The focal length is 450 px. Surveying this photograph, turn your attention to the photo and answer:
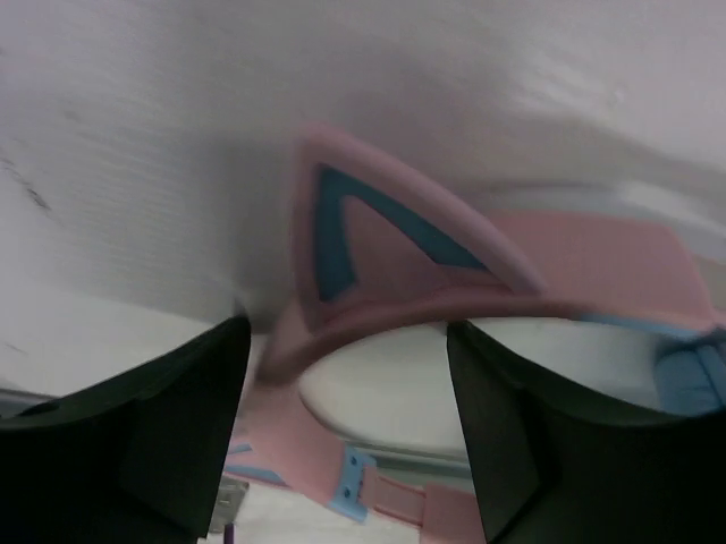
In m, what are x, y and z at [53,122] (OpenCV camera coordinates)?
(-0.071, -0.035, 0.099)

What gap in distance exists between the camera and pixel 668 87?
0.09 metres

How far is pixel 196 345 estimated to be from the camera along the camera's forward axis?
0.12m

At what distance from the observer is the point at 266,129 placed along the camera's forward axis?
0.10 m

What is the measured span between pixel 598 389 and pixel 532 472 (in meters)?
0.13

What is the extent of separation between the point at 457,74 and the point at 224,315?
0.10 meters

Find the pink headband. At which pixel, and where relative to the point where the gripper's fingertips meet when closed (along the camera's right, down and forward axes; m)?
(589, 268), offset (0.055, -0.018, -0.053)

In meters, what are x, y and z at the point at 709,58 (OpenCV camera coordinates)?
(0.068, -0.043, 0.087)

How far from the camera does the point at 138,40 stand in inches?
3.39

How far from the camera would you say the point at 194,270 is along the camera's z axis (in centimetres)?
13.3

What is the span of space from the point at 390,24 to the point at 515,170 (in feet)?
0.15

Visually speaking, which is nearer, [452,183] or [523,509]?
[523,509]

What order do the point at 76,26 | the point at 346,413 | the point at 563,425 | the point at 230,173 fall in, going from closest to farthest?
the point at 563,425, the point at 76,26, the point at 230,173, the point at 346,413

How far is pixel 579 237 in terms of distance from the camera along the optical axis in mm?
100

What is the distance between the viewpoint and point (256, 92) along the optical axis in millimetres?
93

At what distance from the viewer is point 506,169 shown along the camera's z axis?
0.347 feet

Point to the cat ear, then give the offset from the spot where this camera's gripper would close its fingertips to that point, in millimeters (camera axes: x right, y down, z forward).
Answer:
(363, 249), offset (5, -23, -49)

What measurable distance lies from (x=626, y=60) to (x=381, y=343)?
0.11 meters

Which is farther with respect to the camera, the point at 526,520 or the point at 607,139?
the point at 607,139
